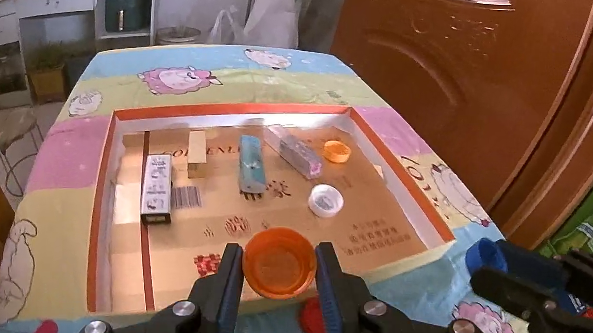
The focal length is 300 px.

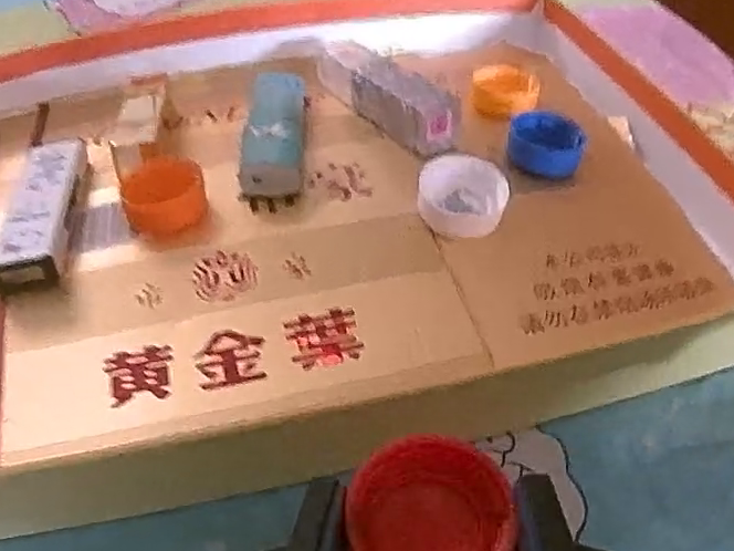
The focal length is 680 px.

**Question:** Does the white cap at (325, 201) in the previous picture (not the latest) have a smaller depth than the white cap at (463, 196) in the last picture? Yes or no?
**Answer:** No.

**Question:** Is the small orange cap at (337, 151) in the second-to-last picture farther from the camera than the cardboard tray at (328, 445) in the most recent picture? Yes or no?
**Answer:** Yes.

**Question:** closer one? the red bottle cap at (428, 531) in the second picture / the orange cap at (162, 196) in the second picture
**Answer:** The red bottle cap.

